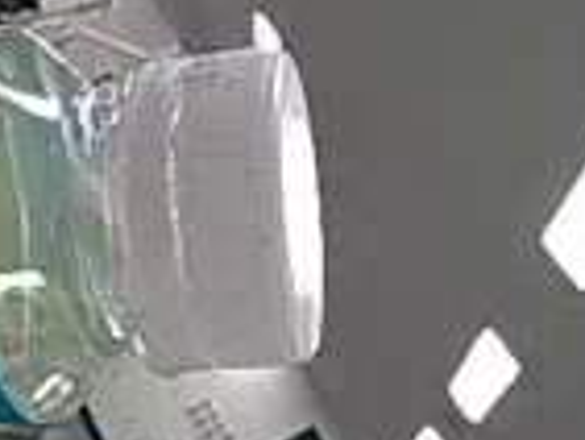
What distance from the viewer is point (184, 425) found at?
25.090 feet

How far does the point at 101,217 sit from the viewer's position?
111 millimetres

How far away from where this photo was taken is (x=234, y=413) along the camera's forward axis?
25.532ft

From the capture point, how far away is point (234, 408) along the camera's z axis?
7785mm
